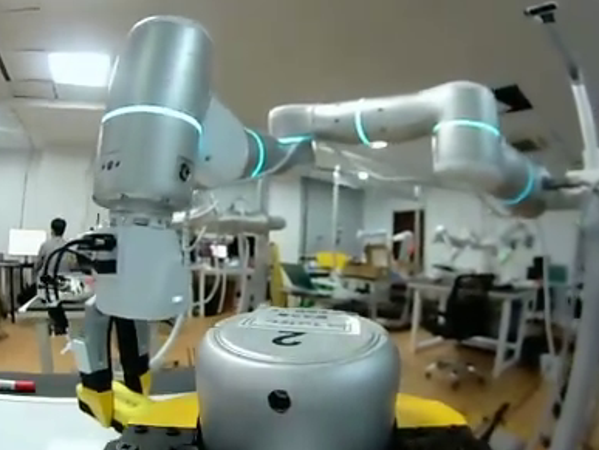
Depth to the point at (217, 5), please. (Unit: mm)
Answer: 1853 mm
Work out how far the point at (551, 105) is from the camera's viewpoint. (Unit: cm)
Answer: 249.0 cm
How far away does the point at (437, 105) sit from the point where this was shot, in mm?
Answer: 507 mm
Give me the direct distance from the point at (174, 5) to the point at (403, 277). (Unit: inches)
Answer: 156.4 in
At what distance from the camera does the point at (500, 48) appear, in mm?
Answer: 1948 mm
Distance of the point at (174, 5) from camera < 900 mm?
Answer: no
